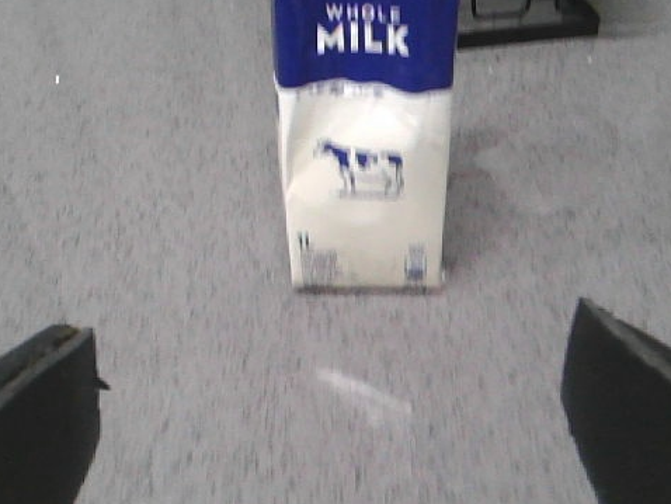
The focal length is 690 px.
* **depth to the surface at column 649, row 174 (cm):** 39.5
* **which farther the surface at column 3, row 223 vs the surface at column 654, row 18:** surface at column 654, row 18
* **camera-to-surface at column 233, row 157 distance (cm):** 43.8
* **the surface at column 472, row 365 depth (cm):** 30.5
* **range delta the surface at column 159, row 260 minus the surface at column 306, row 395 (cm):** 7.0
